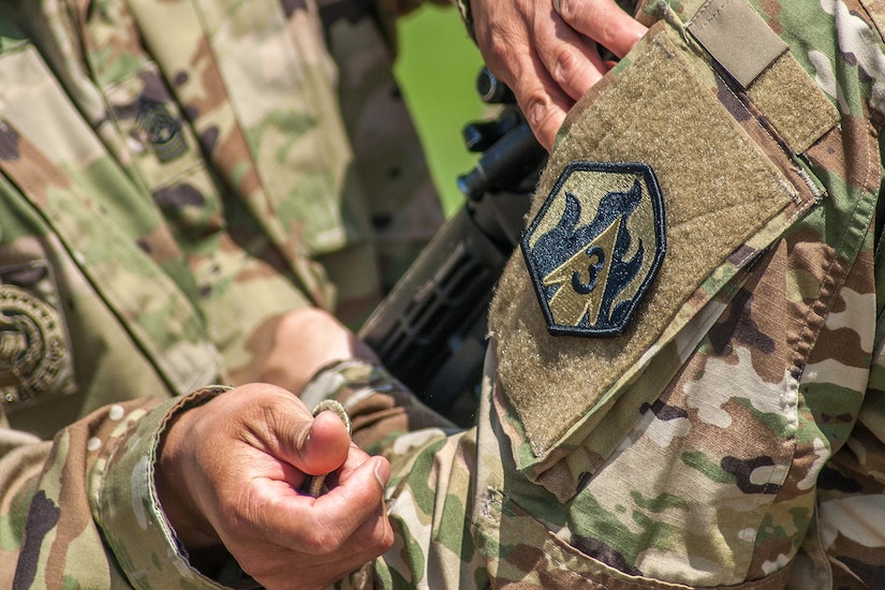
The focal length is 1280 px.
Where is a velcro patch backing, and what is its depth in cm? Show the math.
Position in the image: (695, 225)
Endpoints: (518, 460), (714, 77)
Size in pixels = √((714 − 518)² + (460 − 77)²) = 430 px
True size ≈ 17.5 cm
Distance from the camera = focal length × true size / size in pixels = 1280 × 17.5 / 430 = 52.1 cm
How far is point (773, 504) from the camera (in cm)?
53.0
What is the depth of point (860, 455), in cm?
53.3
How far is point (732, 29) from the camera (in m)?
0.51
